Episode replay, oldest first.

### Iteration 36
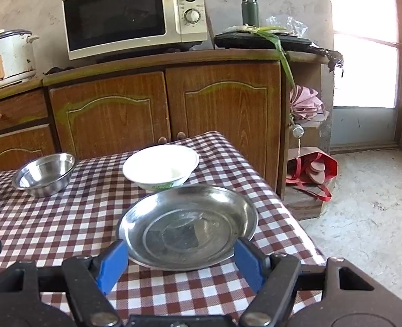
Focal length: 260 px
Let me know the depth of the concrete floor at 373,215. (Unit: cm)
approximately 102.6 cm

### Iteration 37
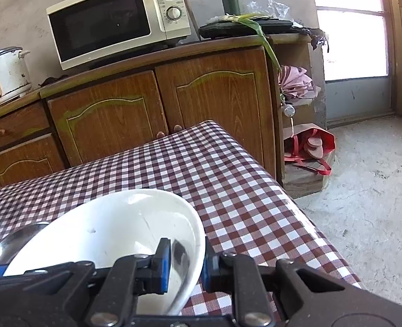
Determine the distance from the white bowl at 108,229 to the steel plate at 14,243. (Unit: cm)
approximately 39.4 cm
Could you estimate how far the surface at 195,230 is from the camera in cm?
approximately 12.7 cm
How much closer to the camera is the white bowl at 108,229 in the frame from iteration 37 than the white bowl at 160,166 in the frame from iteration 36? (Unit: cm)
38.3 cm
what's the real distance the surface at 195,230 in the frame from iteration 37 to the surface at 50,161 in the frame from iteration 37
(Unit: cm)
approximately 88.5 cm
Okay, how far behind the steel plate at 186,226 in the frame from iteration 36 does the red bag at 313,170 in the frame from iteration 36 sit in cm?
approximately 70.2 cm
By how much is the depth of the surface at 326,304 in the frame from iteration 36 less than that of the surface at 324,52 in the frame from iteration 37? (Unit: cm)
144.1 cm
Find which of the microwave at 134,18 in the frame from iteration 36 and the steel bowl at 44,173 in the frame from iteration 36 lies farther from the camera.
the microwave
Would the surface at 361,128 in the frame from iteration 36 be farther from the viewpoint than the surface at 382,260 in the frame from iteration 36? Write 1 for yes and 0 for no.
1
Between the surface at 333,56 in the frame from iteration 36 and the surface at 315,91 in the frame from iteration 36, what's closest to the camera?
the surface at 333,56 in the frame from iteration 36
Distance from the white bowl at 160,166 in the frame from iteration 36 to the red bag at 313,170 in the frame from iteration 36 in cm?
approximately 81.1 cm
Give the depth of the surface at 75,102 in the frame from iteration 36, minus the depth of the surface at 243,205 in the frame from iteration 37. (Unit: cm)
29.7 cm
